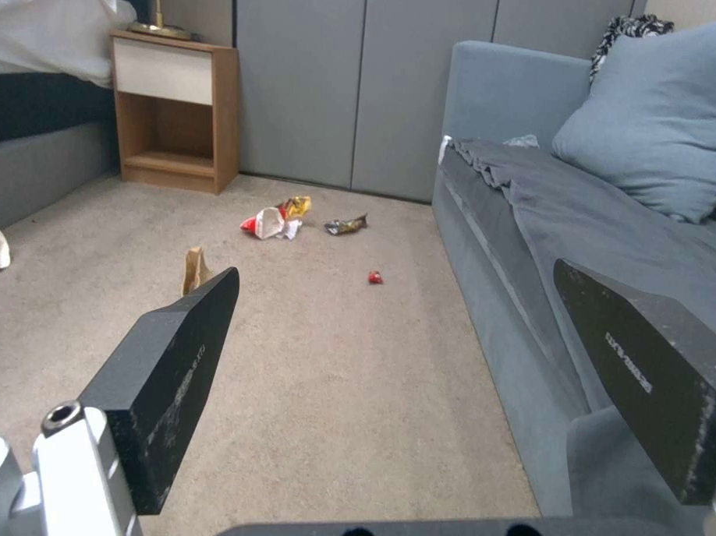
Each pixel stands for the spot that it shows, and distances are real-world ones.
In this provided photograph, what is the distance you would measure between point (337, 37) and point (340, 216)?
57.1 centimetres

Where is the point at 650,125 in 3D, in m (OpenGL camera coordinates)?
(0.745, 0.272, -0.941)

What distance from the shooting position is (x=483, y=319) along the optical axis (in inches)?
35.54

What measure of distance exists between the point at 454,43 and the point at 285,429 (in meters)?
1.378

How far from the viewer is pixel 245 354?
0.779 m

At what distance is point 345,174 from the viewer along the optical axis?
1791 mm

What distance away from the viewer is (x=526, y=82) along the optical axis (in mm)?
1452

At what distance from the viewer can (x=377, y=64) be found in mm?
1601

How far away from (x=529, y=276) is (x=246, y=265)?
75.3cm

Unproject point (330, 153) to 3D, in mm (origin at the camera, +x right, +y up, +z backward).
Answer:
(-128, 397, -1762)

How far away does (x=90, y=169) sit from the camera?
1.411m

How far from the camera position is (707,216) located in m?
0.882

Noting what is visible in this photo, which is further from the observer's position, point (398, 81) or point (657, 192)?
point (398, 81)

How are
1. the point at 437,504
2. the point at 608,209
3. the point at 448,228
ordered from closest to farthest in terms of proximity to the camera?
the point at 437,504 < the point at 608,209 < the point at 448,228

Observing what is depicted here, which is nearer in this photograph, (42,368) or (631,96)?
(42,368)

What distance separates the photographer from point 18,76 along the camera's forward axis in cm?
108.6

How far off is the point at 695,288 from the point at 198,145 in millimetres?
1789

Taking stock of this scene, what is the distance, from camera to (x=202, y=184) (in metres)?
1.549

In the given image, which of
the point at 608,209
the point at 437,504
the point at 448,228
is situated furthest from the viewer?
the point at 448,228

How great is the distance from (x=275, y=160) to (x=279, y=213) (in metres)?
0.567

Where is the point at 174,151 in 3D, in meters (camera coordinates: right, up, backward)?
(-0.806, 0.384, -1.675)

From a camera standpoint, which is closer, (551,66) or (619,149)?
(619,149)

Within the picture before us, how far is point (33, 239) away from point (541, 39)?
182.2 centimetres
